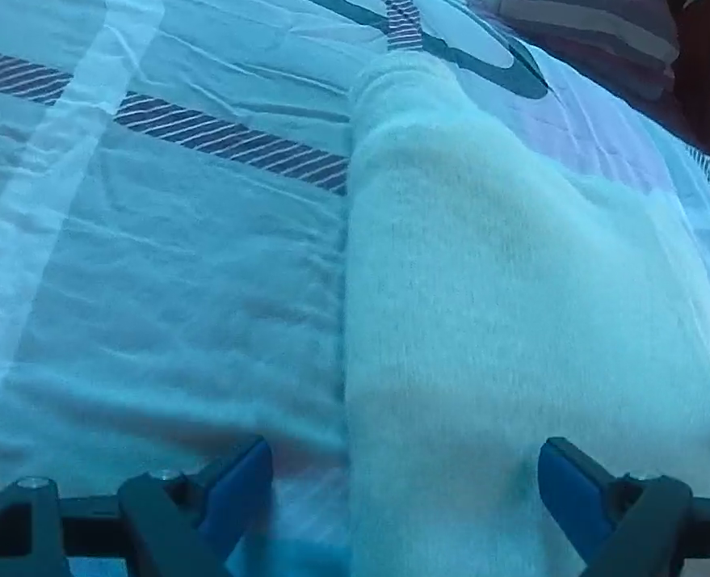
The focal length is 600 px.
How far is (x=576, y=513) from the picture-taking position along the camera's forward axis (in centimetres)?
11.4

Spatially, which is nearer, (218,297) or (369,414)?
(369,414)

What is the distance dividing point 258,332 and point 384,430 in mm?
52

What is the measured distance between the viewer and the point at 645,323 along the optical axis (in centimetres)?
21.5

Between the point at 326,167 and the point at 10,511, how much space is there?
0.186 meters

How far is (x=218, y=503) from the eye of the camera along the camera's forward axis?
0.362ft

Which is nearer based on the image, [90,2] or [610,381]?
[610,381]

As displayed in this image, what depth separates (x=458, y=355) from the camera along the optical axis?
0.548ft

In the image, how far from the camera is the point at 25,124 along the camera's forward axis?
18.6 cm

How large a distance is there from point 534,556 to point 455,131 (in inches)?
5.87

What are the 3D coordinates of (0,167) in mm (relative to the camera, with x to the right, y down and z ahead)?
(-118, -40, 172)

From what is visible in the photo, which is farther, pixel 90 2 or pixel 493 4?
pixel 493 4

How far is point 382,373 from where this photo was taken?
16.0cm

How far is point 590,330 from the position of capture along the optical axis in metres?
0.196

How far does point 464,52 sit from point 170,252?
26.8 cm

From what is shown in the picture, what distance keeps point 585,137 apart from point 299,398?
11.77 inches

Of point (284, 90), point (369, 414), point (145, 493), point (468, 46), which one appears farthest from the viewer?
point (468, 46)

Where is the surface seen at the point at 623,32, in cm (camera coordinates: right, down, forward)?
(60.6, -59.8, 120.1)

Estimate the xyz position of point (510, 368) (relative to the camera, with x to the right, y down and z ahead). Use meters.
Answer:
(0.045, 0.024, 0.172)

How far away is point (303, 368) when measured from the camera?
0.181 m

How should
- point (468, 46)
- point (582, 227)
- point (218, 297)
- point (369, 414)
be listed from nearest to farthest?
point (369, 414)
point (218, 297)
point (582, 227)
point (468, 46)

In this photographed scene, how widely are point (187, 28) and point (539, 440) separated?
23.2 cm

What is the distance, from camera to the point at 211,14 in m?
0.273
